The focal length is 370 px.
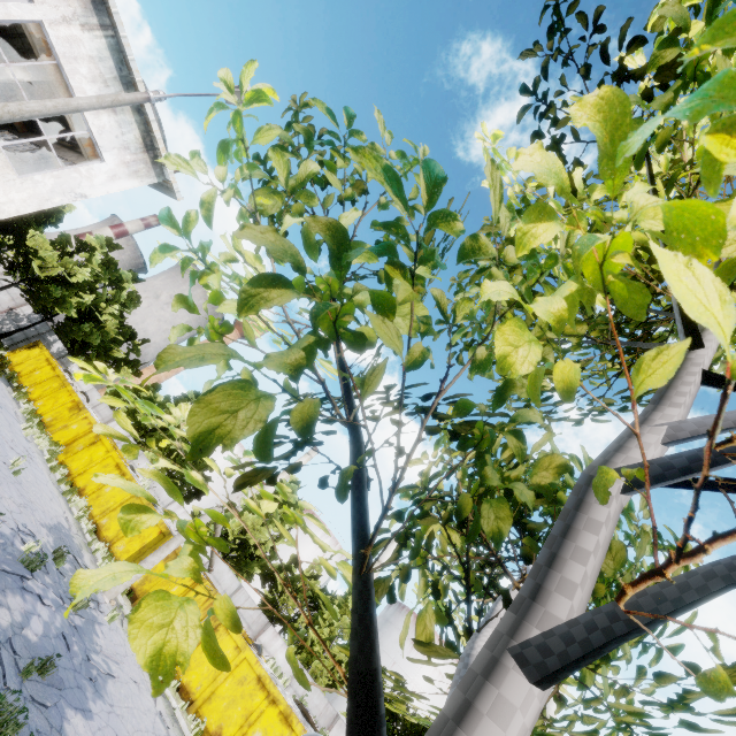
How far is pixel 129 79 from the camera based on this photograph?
12758 mm

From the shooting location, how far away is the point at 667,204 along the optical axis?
0.68m

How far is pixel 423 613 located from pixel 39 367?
116ft

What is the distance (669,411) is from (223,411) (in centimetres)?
213

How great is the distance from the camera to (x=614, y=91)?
2.36ft

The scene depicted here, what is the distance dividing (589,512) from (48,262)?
36170 millimetres

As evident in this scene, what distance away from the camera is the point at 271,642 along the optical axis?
20.9 meters

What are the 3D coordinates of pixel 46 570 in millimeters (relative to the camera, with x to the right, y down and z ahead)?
(-9294, 5869, 10641)

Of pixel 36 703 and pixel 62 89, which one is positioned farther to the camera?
pixel 62 89

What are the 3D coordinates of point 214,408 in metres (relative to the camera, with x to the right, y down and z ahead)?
(-0.46, 0.12, 1.11)

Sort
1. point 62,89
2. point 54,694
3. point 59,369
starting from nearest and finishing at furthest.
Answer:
1. point 54,694
2. point 62,89
3. point 59,369

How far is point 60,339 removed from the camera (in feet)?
117

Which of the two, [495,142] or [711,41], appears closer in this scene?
[711,41]

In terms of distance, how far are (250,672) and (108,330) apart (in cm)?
3460

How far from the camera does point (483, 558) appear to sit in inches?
93.3

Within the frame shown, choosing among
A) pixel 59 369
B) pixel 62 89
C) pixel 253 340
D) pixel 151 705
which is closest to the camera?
pixel 253 340

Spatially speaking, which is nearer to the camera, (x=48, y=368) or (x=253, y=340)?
(x=253, y=340)

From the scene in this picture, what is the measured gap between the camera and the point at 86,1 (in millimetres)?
11250

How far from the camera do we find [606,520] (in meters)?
1.51

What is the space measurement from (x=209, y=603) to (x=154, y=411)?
2262 cm

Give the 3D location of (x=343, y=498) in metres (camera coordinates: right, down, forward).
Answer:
(-0.09, 0.47, 1.32)

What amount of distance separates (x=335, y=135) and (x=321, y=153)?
448mm

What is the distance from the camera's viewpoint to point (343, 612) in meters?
24.1
